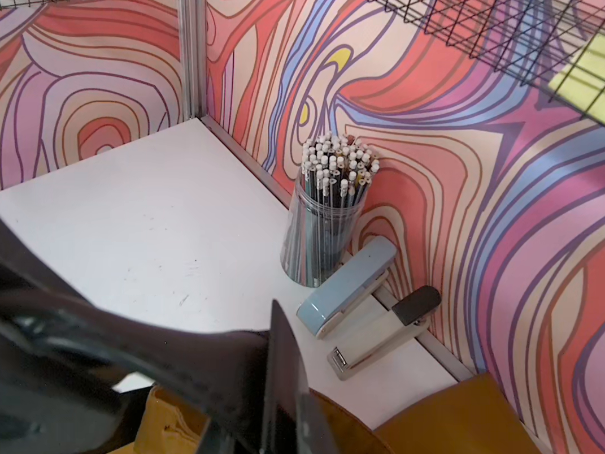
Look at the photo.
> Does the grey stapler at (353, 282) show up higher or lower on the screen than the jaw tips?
Higher
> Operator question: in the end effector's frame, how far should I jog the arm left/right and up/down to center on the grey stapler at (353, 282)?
Right: 96 millimetres, down: 206 millimetres
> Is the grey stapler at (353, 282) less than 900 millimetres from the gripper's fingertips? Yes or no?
Yes
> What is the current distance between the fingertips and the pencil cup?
Approximately 353 millimetres
